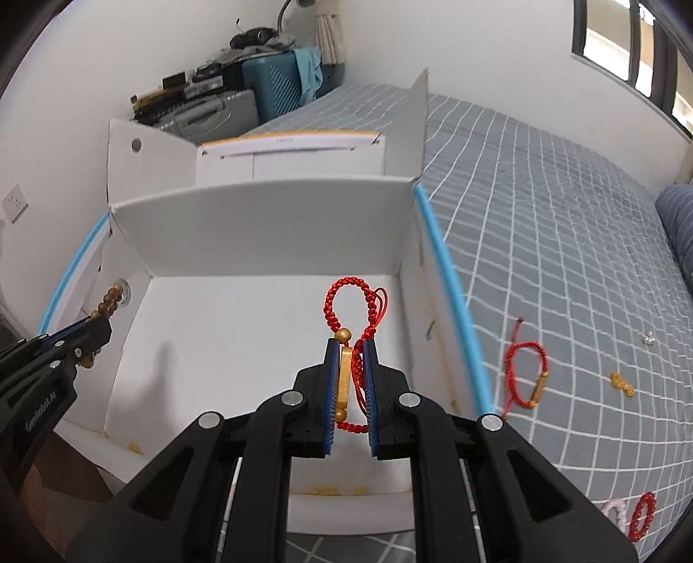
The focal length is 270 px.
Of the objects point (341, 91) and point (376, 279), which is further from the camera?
point (341, 91)

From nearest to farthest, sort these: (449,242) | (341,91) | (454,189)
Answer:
(449,242)
(454,189)
(341,91)

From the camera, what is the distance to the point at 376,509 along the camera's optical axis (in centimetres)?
15.1

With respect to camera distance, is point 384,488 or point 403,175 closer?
point 384,488

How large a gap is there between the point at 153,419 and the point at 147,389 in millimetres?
36

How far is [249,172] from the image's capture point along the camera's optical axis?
41.2cm

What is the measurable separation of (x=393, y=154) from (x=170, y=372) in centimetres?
39.0

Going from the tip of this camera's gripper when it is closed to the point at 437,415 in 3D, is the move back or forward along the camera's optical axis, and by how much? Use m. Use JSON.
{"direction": "back", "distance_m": 0.063}

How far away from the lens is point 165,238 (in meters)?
0.244

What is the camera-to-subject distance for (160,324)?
0.249m

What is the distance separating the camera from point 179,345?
0.773 feet

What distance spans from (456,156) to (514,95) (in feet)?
1.904

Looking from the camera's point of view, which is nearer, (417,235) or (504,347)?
(417,235)

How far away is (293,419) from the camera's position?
6.8 cm

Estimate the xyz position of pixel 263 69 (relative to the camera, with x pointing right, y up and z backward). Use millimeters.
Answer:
(-314, 737, -663)

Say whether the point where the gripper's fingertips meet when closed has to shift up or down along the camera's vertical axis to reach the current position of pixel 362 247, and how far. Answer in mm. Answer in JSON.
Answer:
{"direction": "up", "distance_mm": 71}

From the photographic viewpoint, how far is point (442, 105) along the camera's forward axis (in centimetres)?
80.1

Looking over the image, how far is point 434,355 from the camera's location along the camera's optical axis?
17.0cm

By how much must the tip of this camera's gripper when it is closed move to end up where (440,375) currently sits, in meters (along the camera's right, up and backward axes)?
(0.053, -0.022, -0.026)

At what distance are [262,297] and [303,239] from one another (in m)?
0.079

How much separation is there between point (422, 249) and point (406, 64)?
1125mm

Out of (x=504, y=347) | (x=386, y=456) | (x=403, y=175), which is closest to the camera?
(x=386, y=456)

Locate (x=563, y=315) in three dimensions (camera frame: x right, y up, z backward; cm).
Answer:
(27.1, -4.3, -26.5)

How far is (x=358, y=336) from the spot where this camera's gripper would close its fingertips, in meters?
0.125

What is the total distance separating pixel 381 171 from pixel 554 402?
41.5 centimetres

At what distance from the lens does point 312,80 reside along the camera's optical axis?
2.750 ft

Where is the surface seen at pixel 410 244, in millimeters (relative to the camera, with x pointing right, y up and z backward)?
(51, 34, -238)
